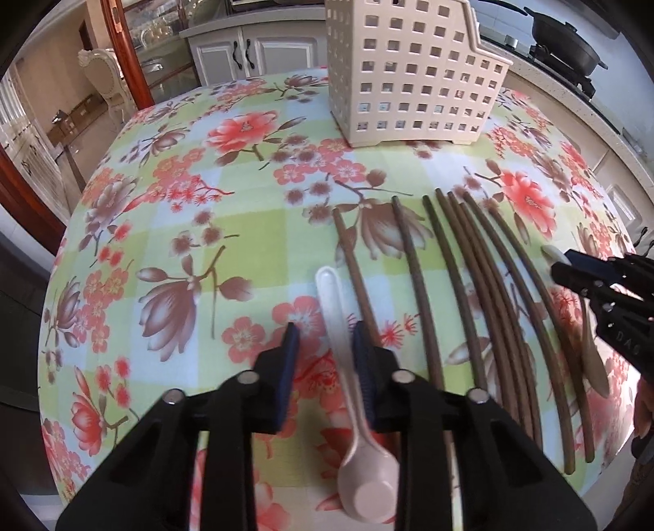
Please tell me the depth of the cream perforated utensil basket located at x=413, y=73 as seen from the camera.
(A) 0.22 meters
(B) 0.08 meters
(C) 0.34 meters
(D) 0.13 meters
Answer: D
Please report the distance between the lens and the pale pink spoon located at x=359, y=461.
(A) 0.09 meters
(B) 0.05 meters
Answer: A
What is the distance between the camera and the spot at pixel x=515, y=363?
(A) 0.19 meters
(B) 0.11 meters
(C) 0.07 meters
(D) 0.04 meters
Answer: B
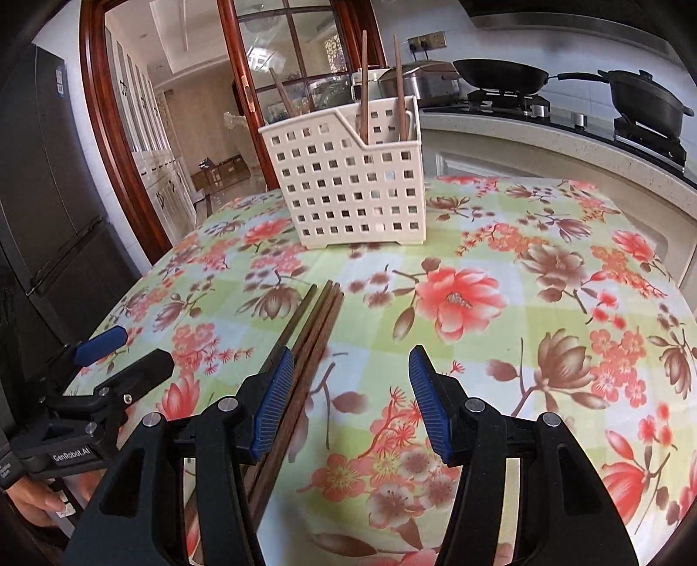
Please tell me the depth of the white perforated basket located at x=353, y=183 as seen from the camera.
(A) 0.90 meters
(B) 0.37 meters
(C) 0.24 meters
(D) 0.58 meters
Answer: C
Please report the distance between the lens and the spot at pixel x=179, y=230.
(A) 1.07 meters
(B) 1.86 meters
Answer: B
What is the distance between the camera and the spot at pixel x=422, y=306?
(A) 0.20 meters
(B) 0.43 meters
(C) 0.10 meters
Answer: A
